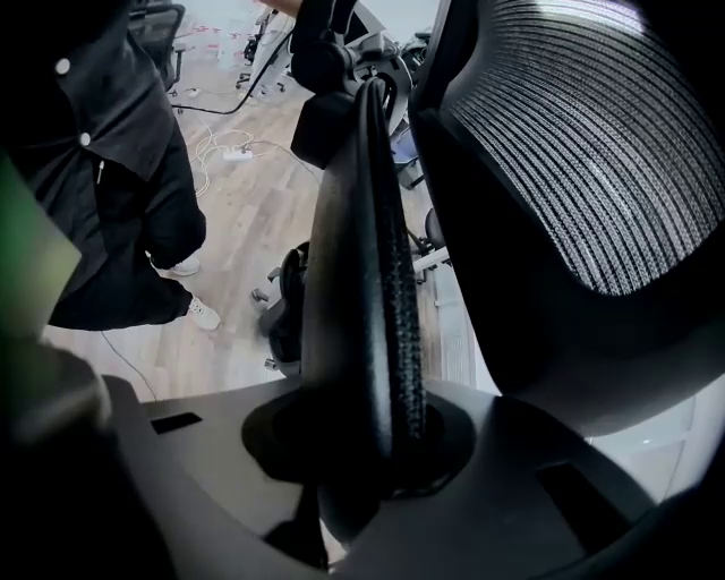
| measured depth of the spot at pixel (x=440, y=341) | 169.3 centimetres |
| depth reading for the spot at pixel (x=218, y=361) | 61.1 centimetres |
| the spot at pixel (x=301, y=181) ↔ the spot at pixel (x=218, y=361) distance | 127.5 centimetres |
